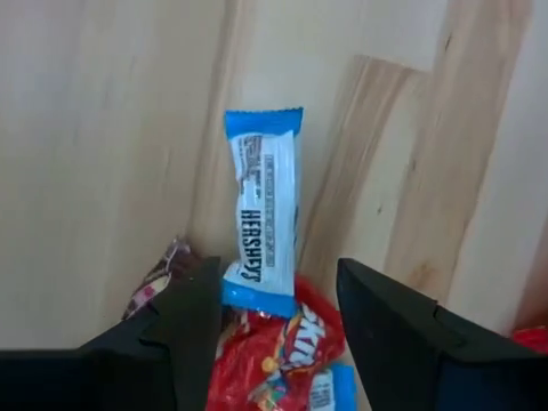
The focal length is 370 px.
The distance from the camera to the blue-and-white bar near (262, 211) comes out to 16 centimeters.
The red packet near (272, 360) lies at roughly 16 centimeters from the camera.
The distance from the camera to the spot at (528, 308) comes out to 22 centimeters.
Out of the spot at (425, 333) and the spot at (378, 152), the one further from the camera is the spot at (378, 152).
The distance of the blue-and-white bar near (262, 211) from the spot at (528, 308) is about 17 centimeters.
